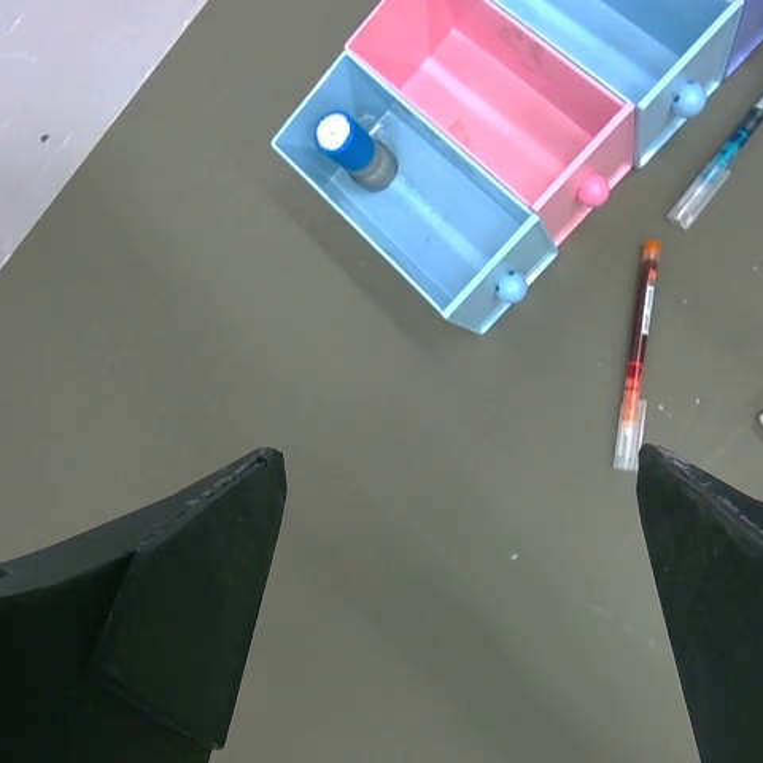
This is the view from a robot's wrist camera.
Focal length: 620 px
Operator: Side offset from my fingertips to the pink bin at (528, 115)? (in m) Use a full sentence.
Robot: Laterally, the pink bin at (528, 115) lies away from the gripper tips by 0.046 m right.
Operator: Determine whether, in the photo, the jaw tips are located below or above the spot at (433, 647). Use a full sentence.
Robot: In the photo, the jaw tips are above the spot at (433, 647).
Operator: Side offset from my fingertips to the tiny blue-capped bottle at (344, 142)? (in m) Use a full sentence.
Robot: Laterally, the tiny blue-capped bottle at (344, 142) lies away from the gripper tips by 0.070 m left.
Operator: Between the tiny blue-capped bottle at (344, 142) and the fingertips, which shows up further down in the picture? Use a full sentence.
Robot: In the picture, the fingertips appear further down.
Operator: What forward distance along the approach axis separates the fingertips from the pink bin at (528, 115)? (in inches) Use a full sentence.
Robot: The approach-axis offset between the TCP and the pink bin at (528, 115) is 12.6 in.
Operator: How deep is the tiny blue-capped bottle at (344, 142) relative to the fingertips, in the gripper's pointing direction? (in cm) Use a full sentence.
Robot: Measured along the approach axis, the fingertips are short of the tiny blue-capped bottle at (344, 142) by 27.2 cm.
